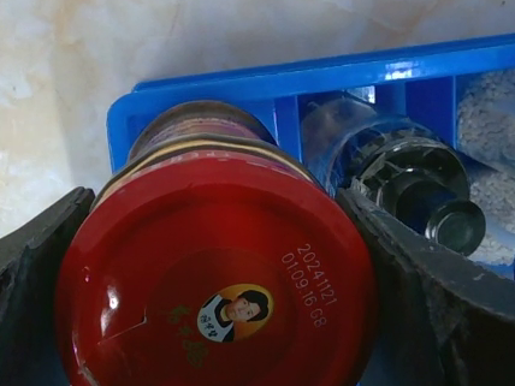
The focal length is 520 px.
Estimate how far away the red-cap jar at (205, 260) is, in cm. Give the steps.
Physical size ≈ 6.0 cm
Opposite edges: (64, 260), (370, 260)
Apparent size = 370 − 64 = 306 px
Depth = focal length × physical size ÷ apparent size = 520 × 6.0 ÷ 306 = 10.2 cm
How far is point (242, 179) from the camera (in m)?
0.10
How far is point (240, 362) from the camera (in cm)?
10.2
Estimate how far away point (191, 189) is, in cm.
10.0
